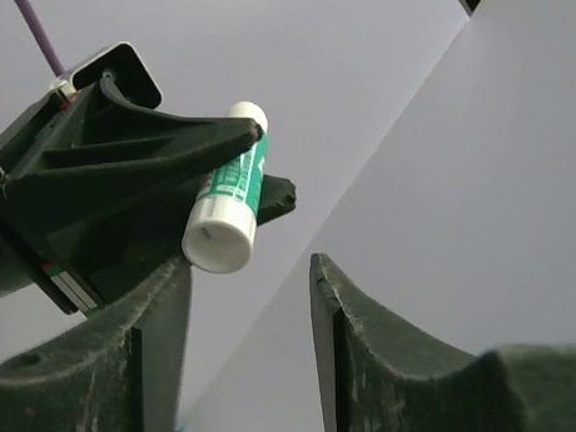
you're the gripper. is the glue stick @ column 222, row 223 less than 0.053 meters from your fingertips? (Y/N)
Y.
